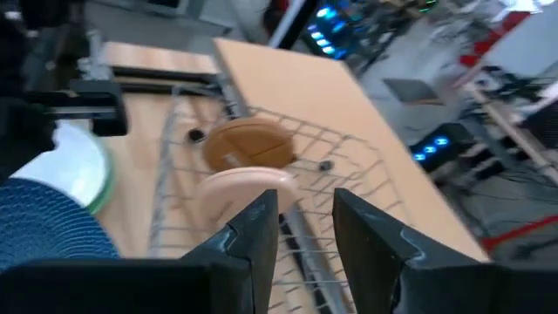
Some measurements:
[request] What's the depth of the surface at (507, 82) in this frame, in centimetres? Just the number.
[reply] 243.6
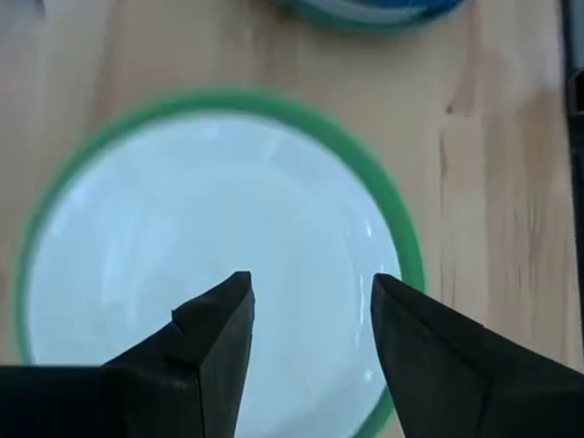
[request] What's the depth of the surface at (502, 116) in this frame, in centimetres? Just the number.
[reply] 37.8
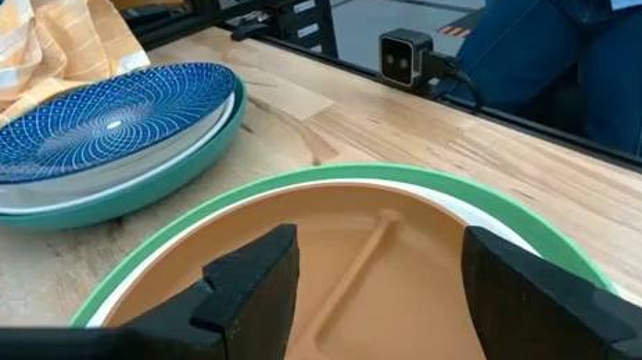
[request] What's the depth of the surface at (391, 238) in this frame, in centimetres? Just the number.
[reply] 24.1
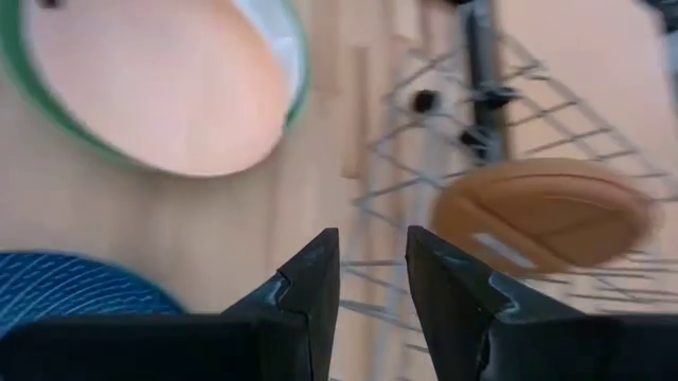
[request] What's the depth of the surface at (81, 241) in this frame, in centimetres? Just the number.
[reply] 27.7
